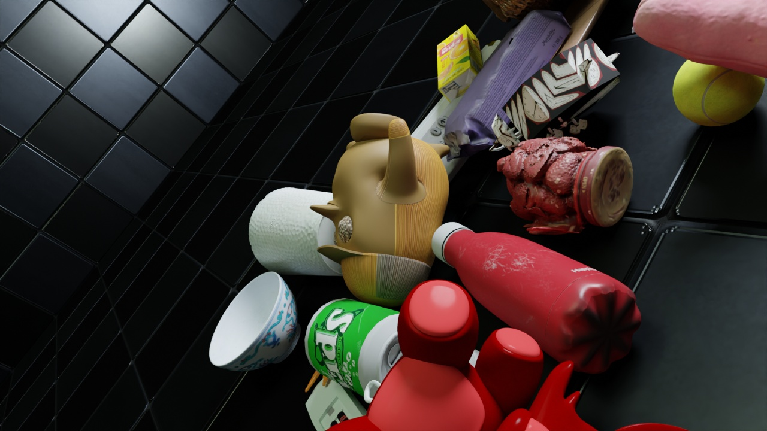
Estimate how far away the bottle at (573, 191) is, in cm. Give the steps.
Opposite edges: (498, 171), (633, 171)
Actual size across the line of sight ≈ 12.6 cm
Apparent size = 633 - 498 = 135 px
Focal length ≈ 550 px
Depth = focal length · actual size / apparent size = 550 · 12.6 / 135 = 51.3 cm
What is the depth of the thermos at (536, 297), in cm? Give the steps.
Opposite edges: (432, 243), (631, 343)
Actual size across the line of sight ≈ 19.9 cm
Apparent size = √((631 - 432)² + (343 - 243)²) = 223 px
Depth = focal length · actual size / apparent size = 550 · 19.9 / 223 = 49.1 cm
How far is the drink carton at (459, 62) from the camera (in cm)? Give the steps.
Opposite edges: (461, 27), (460, 95)
Actual size across the line of sight ≈ 10.1 cm
Apparent size = √((461 - 460)² + (95 - 27)²) = 68 px
Depth = focal length · actual size / apparent size = 550 · 10.1 / 68 = 81.7 cm
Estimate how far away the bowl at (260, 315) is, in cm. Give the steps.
Opposite edges: (255, 277), (255, 369)
Actual size across the line of sight ≈ 12.8 cm
Apparent size = 369 - 277 = 92 px
Depth = focal length · actual size / apparent size = 550 · 12.8 / 92 = 76.5 cm
